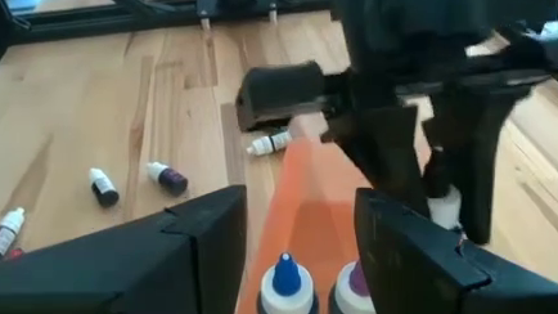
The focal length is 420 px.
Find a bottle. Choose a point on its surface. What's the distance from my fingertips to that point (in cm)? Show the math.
Where the fingertips would meet: pixel (308, 203), depth ~ 10.9 cm
Bottle: pixel (288, 299), depth ~ 20.3 cm
Ahead = object depth - fingertip depth = 20.3 - 10.9 = 9.4 cm
Right of the fingertips ~ 0.0 cm
Down from the fingertips ~ 6.3 cm
Straight-line distance = sqrt(ahead**2 + right**2 + down**2) = sqrt(9.4**2 + 0.0**2 + 6.3**2) = 11.3 cm
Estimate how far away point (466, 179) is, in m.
0.193
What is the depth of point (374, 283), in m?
0.091
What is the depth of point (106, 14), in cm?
65.5
